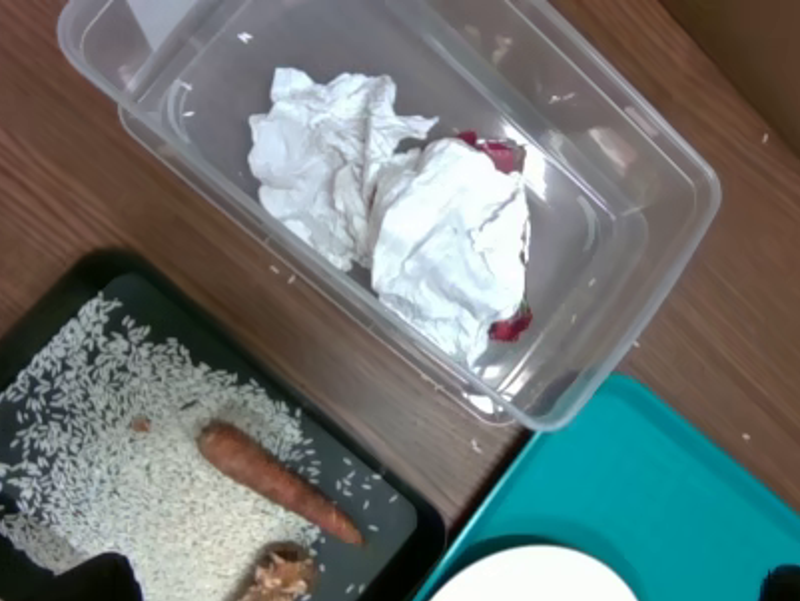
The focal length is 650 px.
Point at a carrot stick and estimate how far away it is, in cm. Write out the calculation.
Location: (234, 452)
Edges: (202, 429), (356, 544)
Apparent span = √((356 - 202)² + (544 - 429)²) = 192 px
Actual span ≈ 12.0 cm
Depth = focal length × actual span / apparent span = 650 × 12.0 / 192 = 40.6 cm
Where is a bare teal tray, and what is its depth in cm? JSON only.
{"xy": [623, 490], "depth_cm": 47.4}
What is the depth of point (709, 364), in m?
0.49
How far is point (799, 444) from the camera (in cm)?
51.6
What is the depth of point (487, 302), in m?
0.40
